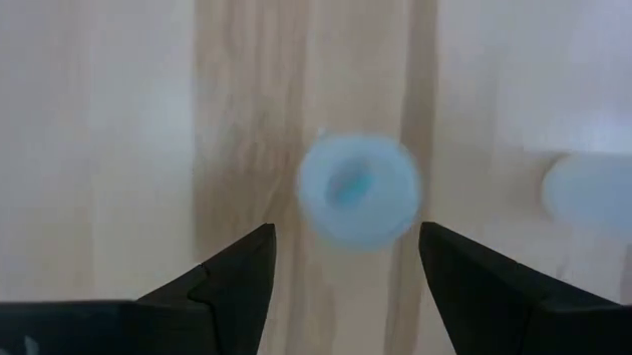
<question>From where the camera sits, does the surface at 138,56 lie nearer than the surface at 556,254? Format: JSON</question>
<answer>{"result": true}</answer>
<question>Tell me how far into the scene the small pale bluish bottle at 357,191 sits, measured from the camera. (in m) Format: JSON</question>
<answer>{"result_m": 0.146}</answer>
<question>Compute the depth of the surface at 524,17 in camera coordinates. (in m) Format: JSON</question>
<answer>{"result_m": 0.143}</answer>
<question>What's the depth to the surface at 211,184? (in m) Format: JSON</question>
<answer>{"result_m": 0.142}</answer>
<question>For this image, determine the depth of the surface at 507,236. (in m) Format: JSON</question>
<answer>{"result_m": 0.155}</answer>
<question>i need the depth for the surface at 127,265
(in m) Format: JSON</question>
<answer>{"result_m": 0.143}</answer>
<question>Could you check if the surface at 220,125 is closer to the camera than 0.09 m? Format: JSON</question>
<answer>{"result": false}</answer>
